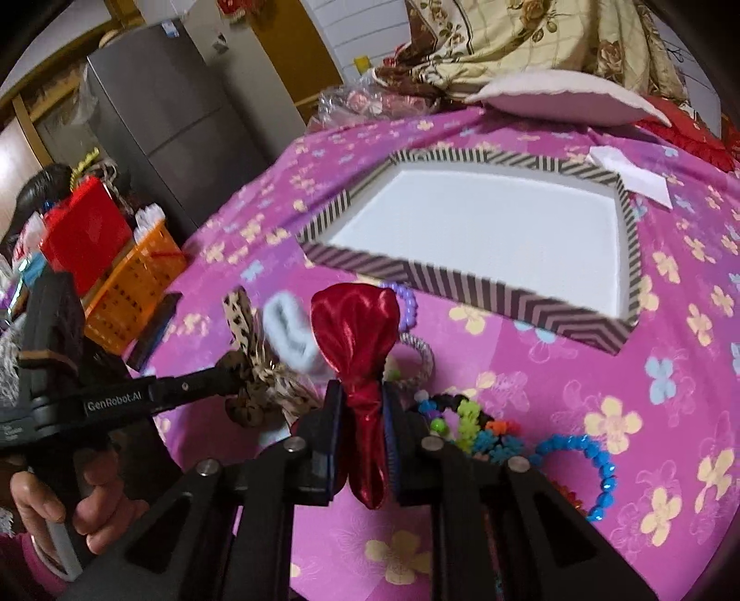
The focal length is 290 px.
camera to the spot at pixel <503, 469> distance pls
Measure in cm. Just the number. 6.4
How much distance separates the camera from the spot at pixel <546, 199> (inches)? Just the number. 9.8
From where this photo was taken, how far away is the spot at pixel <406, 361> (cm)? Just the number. 20.4
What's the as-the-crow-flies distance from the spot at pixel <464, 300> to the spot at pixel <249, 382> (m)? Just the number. 0.173
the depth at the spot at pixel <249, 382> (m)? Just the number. 0.189
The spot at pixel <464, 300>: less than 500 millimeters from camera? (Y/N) Y
